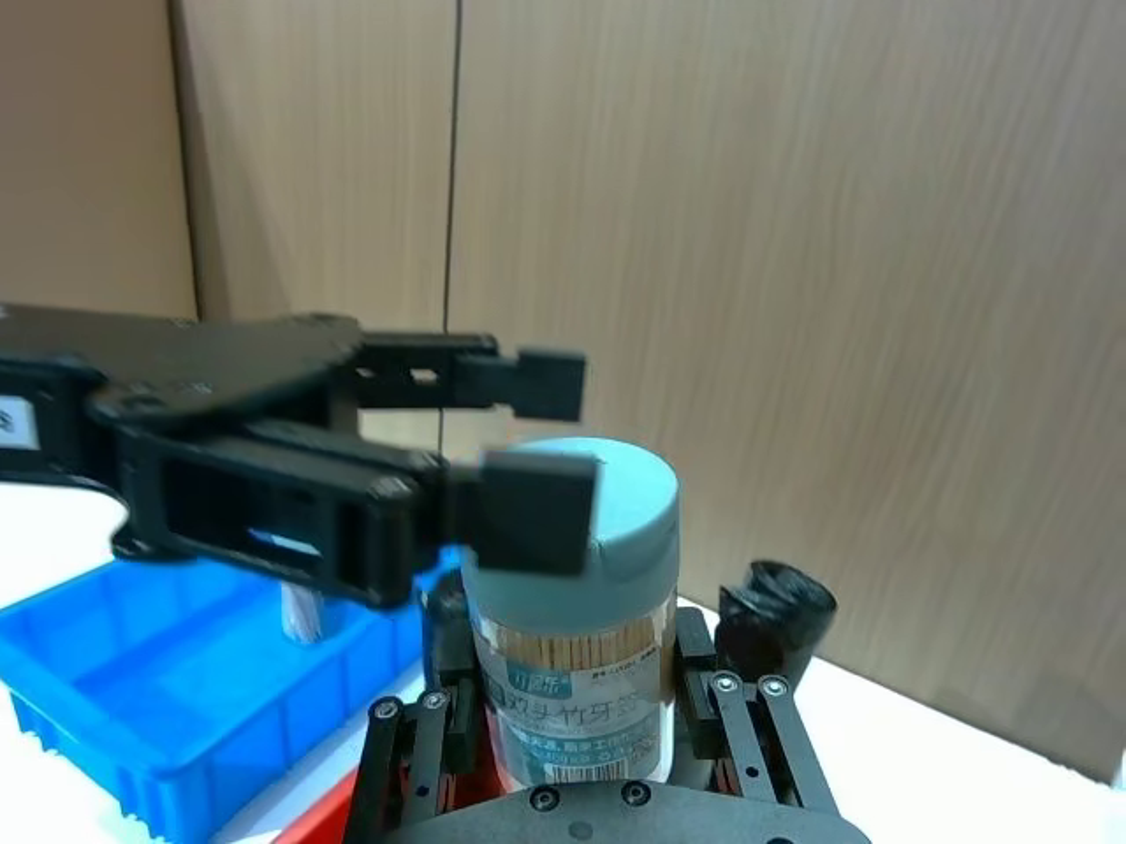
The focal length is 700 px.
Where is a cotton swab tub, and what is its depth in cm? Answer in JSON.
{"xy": [579, 600], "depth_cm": 11.9}
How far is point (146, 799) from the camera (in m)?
0.338
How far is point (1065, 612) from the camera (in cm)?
44.8
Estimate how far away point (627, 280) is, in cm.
55.6
